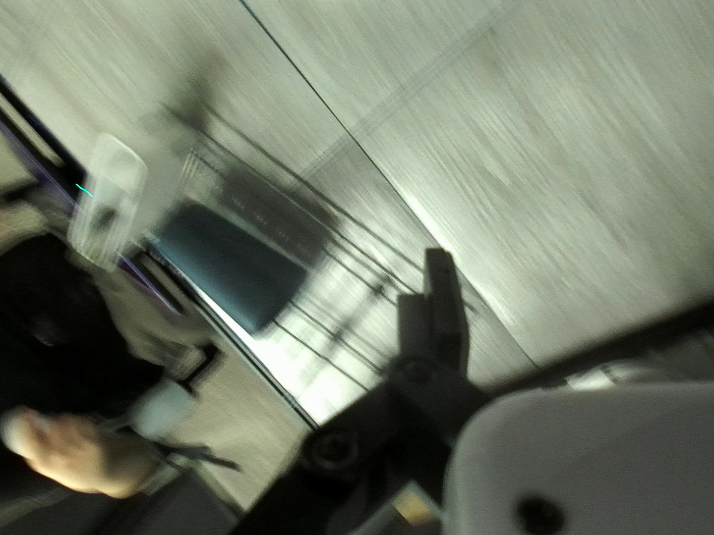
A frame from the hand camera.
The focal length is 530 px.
The person at pixel (x=14, y=337) sits 1.046 m from the camera.
The distance from the camera to the spot at pixel (x=496, y=486) is 0.072 m.
The segment joining the spot at pixel (x=591, y=350) and the person at pixel (x=14, y=337) has a length of 1.021 m.
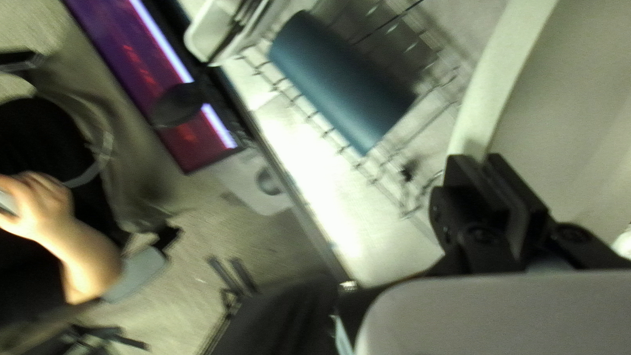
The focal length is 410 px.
The lit screen at pixel (x=138, y=70) sits 0.603 m from the camera.
The distance from the camera to the spot at pixel (x=618, y=141) is 0.196 m.
The segment joining the lit screen at pixel (x=138, y=70) and the spot at pixel (x=618, y=141) has a length of 0.588 m.
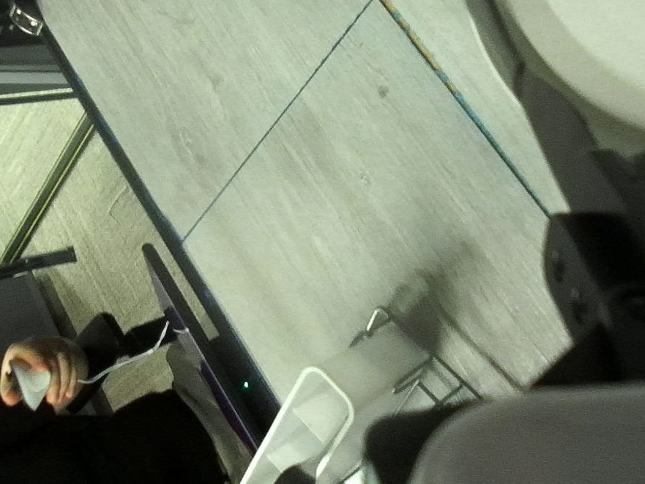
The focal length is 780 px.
The spot at pixel (x=10, y=271) sits 2.481 m from the camera.
The distance from the camera to the spot at pixel (x=233, y=342) is 0.698 m.
The segment joining the spot at pixel (x=233, y=342) and the spot at pixel (x=114, y=196) has a length of 1.676 m.
